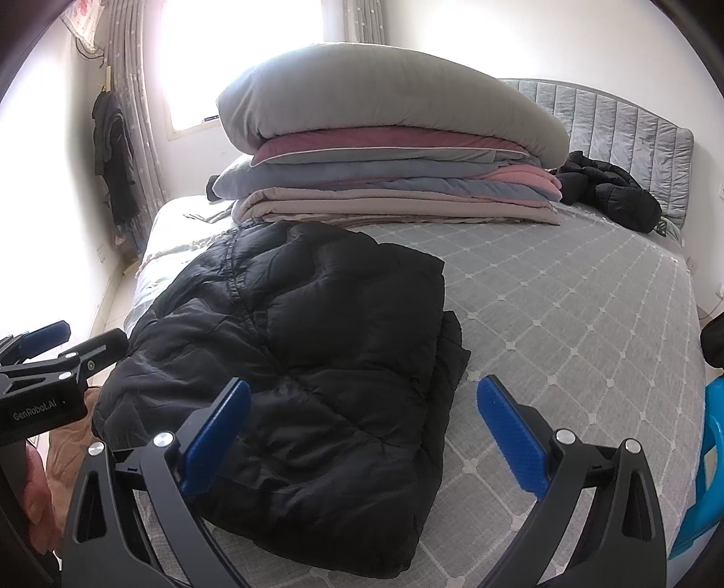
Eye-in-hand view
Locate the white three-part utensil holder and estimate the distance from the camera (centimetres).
I can't see the white three-part utensil holder here.
Find the bed and give the pixel.
(x=566, y=326)
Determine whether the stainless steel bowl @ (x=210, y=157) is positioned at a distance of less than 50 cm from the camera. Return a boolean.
I don't see any stainless steel bowl in this image.
